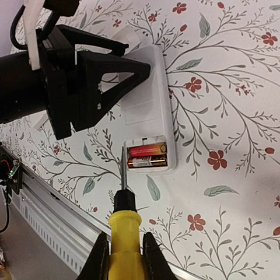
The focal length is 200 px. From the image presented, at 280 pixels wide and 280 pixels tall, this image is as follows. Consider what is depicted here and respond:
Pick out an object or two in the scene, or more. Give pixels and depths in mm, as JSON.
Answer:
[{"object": "flowered bench", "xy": [239, 117], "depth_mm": 159}, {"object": "screwdriver", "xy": [123, 219], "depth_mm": 100}, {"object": "white remote", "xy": [149, 99], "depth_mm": 189}]

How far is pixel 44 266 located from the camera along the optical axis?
1.095 feet

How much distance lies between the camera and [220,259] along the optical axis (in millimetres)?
158

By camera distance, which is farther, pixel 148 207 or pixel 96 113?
pixel 148 207

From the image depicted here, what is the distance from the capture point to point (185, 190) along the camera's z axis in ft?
0.60

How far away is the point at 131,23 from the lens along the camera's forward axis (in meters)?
0.23

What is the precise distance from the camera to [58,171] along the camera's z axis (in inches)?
11.76

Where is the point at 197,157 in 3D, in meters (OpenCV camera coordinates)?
(0.053, 0.016, 0.180)

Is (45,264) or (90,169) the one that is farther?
(45,264)

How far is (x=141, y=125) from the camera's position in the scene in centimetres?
19.4

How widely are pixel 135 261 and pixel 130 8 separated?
0.28 metres

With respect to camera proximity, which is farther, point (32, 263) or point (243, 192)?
point (32, 263)

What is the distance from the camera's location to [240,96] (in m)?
0.16

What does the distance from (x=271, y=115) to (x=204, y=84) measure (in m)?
0.07

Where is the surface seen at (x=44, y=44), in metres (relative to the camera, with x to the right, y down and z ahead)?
(-0.075, -0.077, 0.134)

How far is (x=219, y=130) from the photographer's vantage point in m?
0.17

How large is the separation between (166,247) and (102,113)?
0.501ft

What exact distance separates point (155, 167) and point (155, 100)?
0.06 metres
